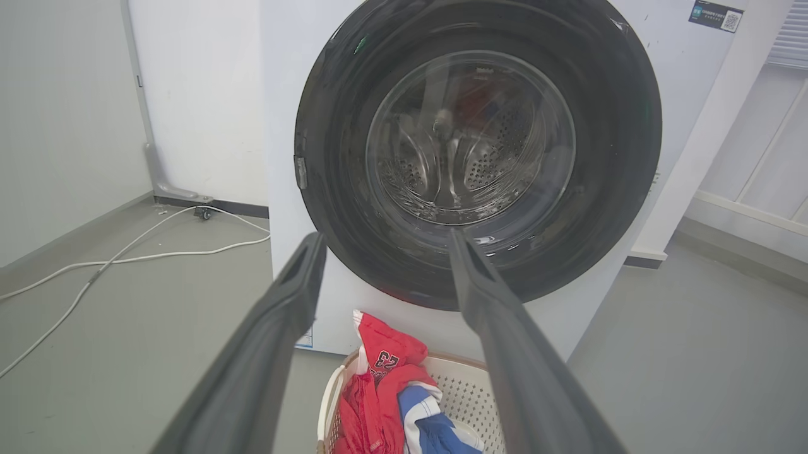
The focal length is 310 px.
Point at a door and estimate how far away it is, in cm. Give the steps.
Position in the image: (341, 127)
Edge pixels: (294, 155), (658, 155)
Span in pixels = 658 - 294 = 364 px
True span ~ 48.6 cm
Distance from the camera = focal length * true span / span in pixels = 310 * 48.6 / 364 = 41.4 cm
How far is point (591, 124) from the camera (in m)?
0.403
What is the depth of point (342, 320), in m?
0.618
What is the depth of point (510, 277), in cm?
49.5
